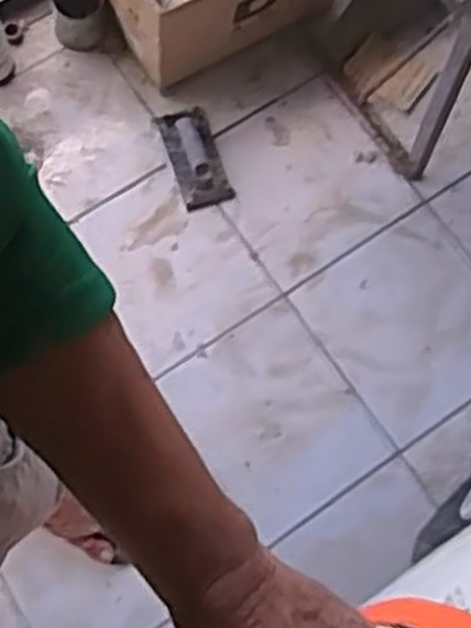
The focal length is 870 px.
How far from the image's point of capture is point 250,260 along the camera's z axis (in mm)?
1475

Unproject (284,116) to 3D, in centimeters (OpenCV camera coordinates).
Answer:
(8.9, -36.0, 155.7)

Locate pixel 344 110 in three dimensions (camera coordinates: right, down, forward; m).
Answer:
(0.198, -0.370, 1.563)

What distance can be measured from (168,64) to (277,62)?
0.721ft

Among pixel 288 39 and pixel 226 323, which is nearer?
pixel 226 323

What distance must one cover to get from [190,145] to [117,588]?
0.711 metres

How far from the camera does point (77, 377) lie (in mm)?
419

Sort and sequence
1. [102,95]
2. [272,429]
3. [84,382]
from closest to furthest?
[84,382] → [272,429] → [102,95]

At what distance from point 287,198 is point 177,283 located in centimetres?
24.8

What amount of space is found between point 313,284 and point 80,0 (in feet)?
2.157

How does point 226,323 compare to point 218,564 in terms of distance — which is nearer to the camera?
point 218,564

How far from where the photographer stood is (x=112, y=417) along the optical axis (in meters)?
0.429

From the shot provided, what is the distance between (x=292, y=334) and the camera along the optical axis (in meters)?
1.450

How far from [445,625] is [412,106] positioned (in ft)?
3.391

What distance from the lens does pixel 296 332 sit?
1.454m

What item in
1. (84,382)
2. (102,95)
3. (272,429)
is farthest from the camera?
(102,95)

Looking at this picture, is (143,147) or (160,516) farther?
(143,147)

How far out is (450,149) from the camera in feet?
5.013

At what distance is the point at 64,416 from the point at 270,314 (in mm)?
1032

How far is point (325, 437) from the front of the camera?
1391mm

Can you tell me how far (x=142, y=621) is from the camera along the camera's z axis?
135.1 centimetres

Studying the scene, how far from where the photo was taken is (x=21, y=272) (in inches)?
15.39

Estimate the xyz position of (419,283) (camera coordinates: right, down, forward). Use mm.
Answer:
(307, -58, 1510)
